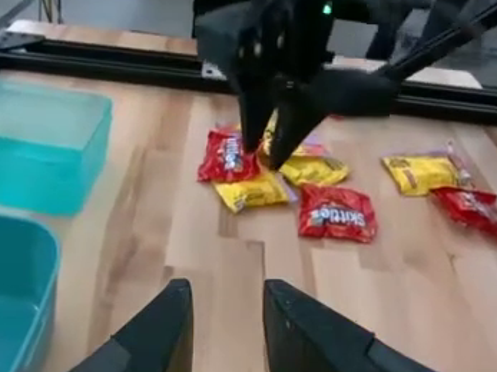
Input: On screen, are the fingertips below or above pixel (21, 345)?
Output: above
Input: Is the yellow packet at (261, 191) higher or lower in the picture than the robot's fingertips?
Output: higher
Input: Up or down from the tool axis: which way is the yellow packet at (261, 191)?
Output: down
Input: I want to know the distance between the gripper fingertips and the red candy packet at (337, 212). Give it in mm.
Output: 372 mm
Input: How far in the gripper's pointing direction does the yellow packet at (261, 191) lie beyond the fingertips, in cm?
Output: 34.9 cm
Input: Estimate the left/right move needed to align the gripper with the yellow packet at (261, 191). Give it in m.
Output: right 0.062 m
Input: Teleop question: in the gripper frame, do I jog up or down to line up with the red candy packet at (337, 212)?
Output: down
